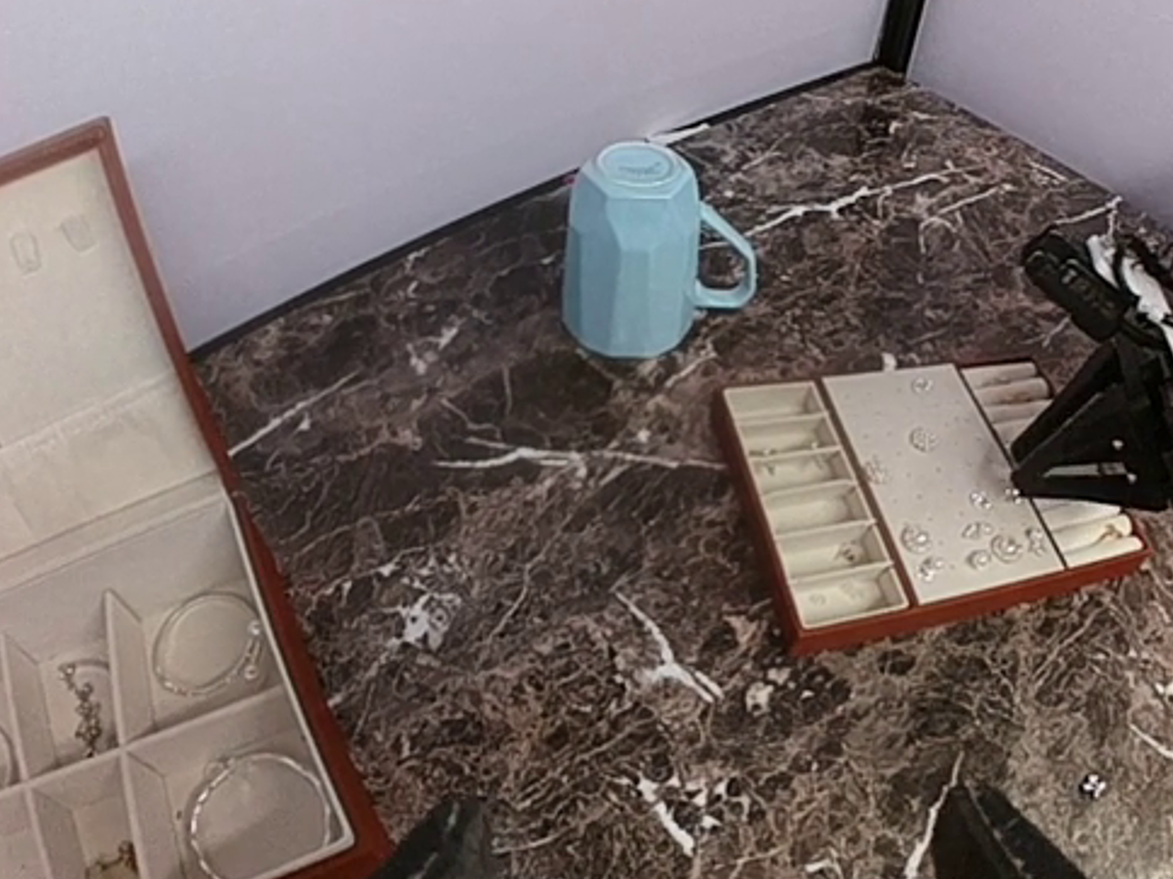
To fit around the light-blue mug at (x=636, y=296), the fingers should spread 106 mm.
Straight-line distance, the light-blue mug at (x=636, y=296) to the cream-lined tray at (x=895, y=526): 189 mm.
The estimated depth of the light-blue mug at (x=636, y=296) from the camera is 463 mm.
The range from the camera to the cream-lined tray at (x=895, y=526) is 403 mm.
From where the picture was taken, the reddish wooden box at (x=93, y=490) is about 302 mm away.
